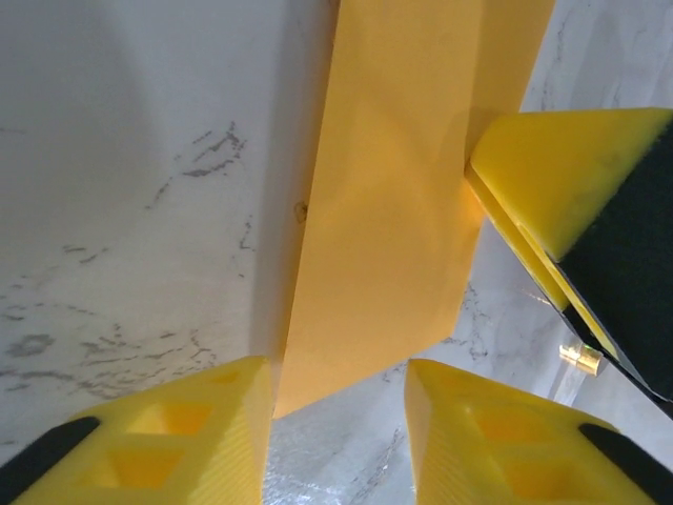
From where the picture was taken, point x=212, y=321 is about 9cm away.
Relative to the camera, point x=614, y=351 sits at a depth of 9cm.
The camera's distance to point x=379, y=383 is greater than its distance to point x=125, y=289 by 8cm.
The picture puts point x=181, y=226 at a depth of 8cm.
From the lens, point x=230, y=465 is about 6cm away.
From where the picture was taken, point x=504, y=413 is about 7cm away.
